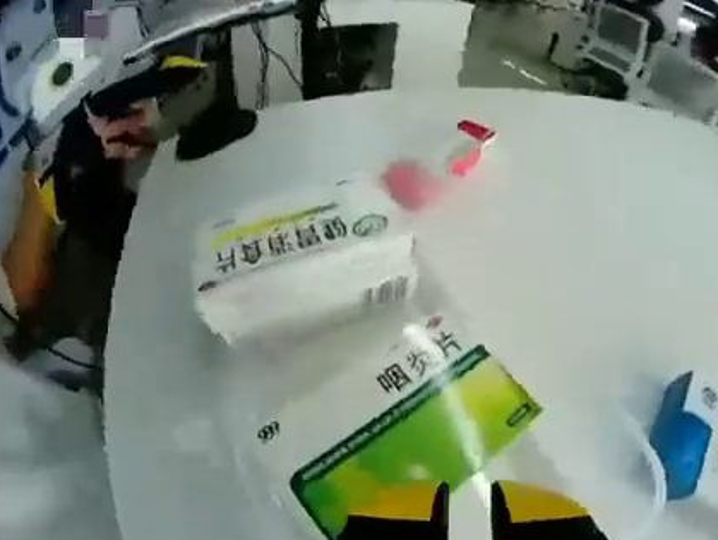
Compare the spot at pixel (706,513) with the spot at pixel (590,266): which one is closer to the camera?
The closer one is the spot at pixel (706,513).

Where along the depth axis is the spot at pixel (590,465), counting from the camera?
It's about 14.8 centimetres away.

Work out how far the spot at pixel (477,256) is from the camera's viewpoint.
About 25.4 centimetres from the camera.

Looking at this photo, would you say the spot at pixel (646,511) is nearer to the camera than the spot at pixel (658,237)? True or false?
True.

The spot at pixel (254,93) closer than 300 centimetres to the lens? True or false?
True.

